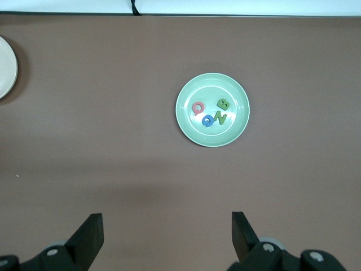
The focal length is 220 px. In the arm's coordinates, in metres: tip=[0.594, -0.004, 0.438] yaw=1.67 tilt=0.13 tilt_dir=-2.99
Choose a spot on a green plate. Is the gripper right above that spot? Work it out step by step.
Green plate: pixel (186, 121)
Where the gripper would land: (177, 160)
Offset right in the image ≈ 0.025 m
Offset up in the image ≈ 0.108 m
Image right, in the arm's axes = (cos(yaw), sin(yaw)) = (cos(1.67), sin(1.67)) = (-0.099, 0.995)
Image up, in the arm's axes = (-sin(yaw), cos(yaw)) = (-0.995, -0.099)
Move = offset right * image right + offset up * image up = 0.025 * (-0.099, 0.995) + 0.108 * (-0.995, -0.099) = (-0.110, 0.014) m
Goal = tip + move = (0.594, -0.004) + (-0.110, 0.014) = (0.484, 0.010) m
Length of the move = sqrt((-0.110)^2 + 0.014^2) = 0.111 m
Lined up (within 0.02 m)? 0.111 >= 0.02, so no
